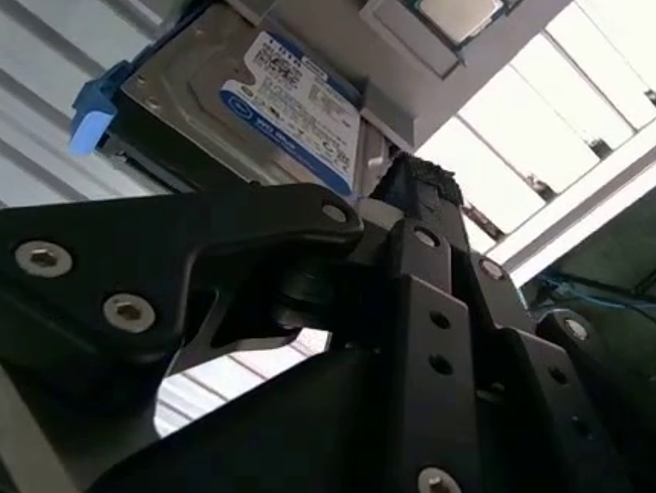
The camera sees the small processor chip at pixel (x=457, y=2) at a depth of 28.0cm.
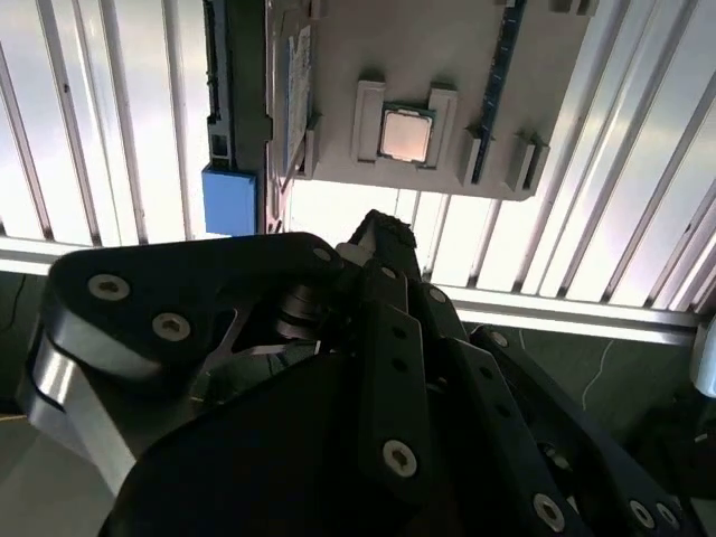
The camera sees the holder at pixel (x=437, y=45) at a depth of 27.7cm.
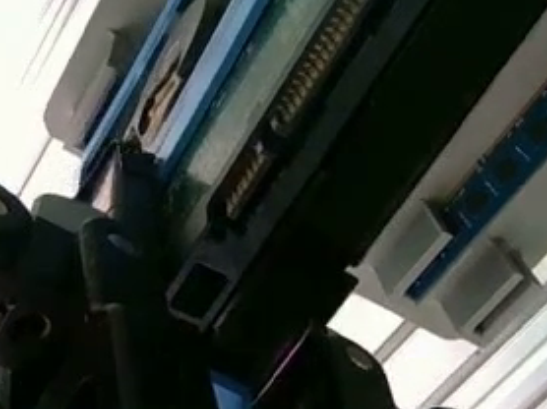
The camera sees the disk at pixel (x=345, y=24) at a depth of 11.0cm.
